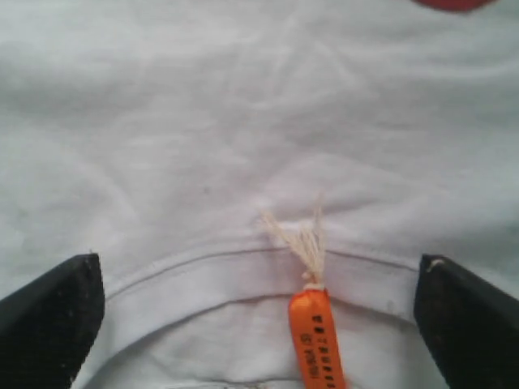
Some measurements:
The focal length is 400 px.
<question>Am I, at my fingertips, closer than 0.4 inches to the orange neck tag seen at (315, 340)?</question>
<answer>no</answer>
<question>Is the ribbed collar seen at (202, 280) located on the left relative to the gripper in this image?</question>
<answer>yes</answer>
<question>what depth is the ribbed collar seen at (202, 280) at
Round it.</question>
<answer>I'd say 6 inches.</answer>
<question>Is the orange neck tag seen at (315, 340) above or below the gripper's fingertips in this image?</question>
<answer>In the image, the orange neck tag seen at (315, 340) is below the gripper's fingertips.</answer>
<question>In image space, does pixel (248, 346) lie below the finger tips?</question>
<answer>Yes.</answer>
